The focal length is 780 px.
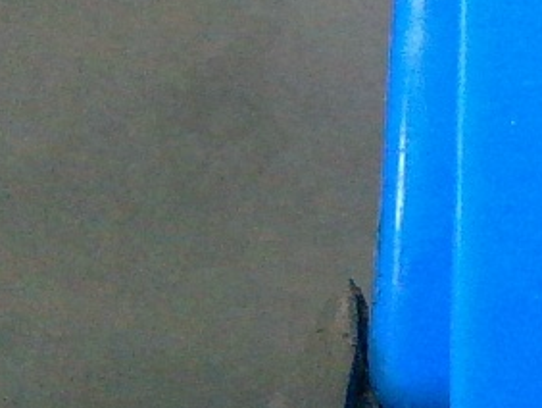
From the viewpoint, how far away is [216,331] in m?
0.430

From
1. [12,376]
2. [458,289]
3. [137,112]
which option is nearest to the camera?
[458,289]

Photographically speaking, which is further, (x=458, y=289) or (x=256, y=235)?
(x=256, y=235)

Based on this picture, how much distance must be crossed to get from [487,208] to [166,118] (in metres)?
0.480

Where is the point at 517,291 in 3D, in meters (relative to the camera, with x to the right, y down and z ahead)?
(0.021, 0.008, 0.065)

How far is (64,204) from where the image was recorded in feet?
1.631

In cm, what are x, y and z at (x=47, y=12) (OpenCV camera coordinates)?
(-17.0, -14.9, 62.2)

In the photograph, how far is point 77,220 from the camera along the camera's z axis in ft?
1.603

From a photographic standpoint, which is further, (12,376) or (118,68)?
(118,68)

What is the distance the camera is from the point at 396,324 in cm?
7.3

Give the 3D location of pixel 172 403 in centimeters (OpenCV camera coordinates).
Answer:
(-4.7, 9.8, 40.9)

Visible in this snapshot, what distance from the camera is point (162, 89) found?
552mm

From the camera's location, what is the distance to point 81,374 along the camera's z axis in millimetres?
425

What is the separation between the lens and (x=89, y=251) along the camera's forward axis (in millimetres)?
473

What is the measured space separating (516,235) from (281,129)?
0.453 meters

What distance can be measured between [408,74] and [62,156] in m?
0.468

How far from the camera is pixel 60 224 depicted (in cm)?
49.0

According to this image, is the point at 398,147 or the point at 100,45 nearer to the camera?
the point at 398,147

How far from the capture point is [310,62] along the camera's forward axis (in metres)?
0.551

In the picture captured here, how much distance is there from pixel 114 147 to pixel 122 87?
56mm

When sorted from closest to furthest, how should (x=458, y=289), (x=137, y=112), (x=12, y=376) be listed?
(x=458, y=289) < (x=12, y=376) < (x=137, y=112)

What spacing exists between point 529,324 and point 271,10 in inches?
21.81
